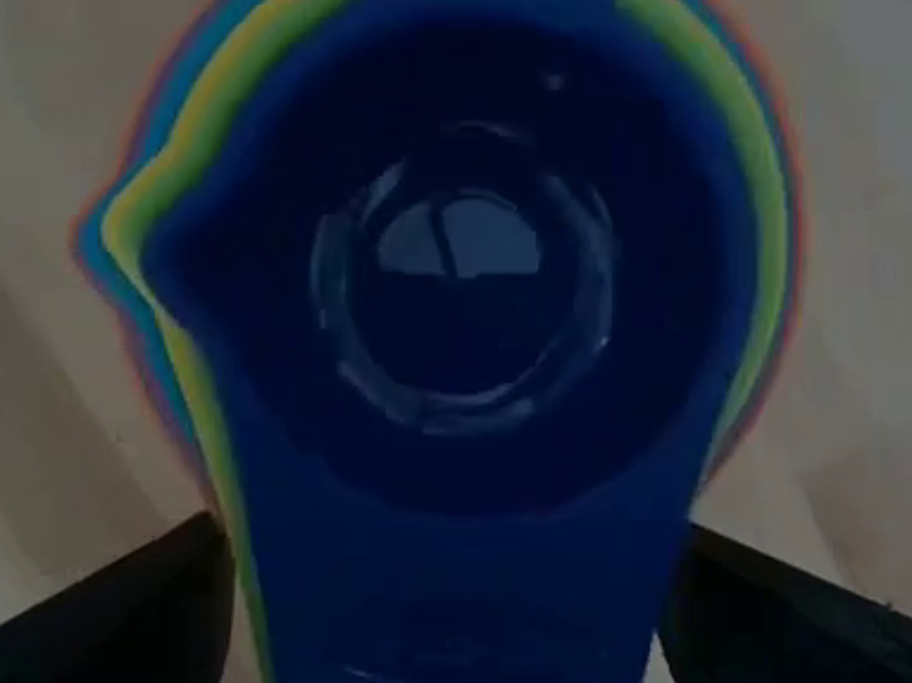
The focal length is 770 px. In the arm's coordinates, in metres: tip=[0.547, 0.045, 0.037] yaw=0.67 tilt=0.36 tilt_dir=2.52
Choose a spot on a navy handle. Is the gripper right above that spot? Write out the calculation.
Navy handle: pixel (444, 679)
Where the gripper would land: (460, 555)
Offset right in the image ≈ -0.002 m
Offset up in the image ≈ -0.012 m
Image right, in the arm's axes = (cos(yaw), sin(yaw)) = (cos(0.67), sin(0.67)) = (0.784, 0.621)
Image up, in the arm's axes = (-sin(yaw), cos(yaw)) = (-0.621, 0.784)
Move = offset right * image right + offset up * image up = -0.002 * (0.784, 0.621) + (-0.012) * (-0.621, 0.784) = (0.006, -0.011) m
Target = tip + move = (0.547, 0.045) + (0.006, -0.011) = (0.553, 0.034) m
Length of the move = sqrt(0.006^2 + (-0.011)^2) = 0.013 m
Lined up (within 0.02 m)? 0.013 < 0.02, so yes
